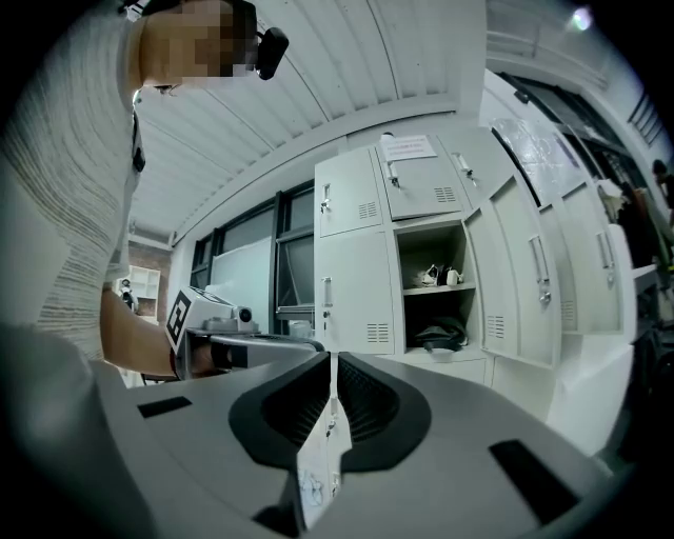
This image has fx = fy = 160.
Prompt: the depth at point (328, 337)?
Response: Roughly 21.4 inches.

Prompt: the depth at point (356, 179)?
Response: Roughly 25.3 inches.

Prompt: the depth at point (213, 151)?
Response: Roughly 52.2 inches.

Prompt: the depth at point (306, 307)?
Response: Roughly 58.4 inches.

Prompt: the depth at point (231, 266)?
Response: Roughly 82.3 inches.

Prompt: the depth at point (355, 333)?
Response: Roughly 20.3 inches.

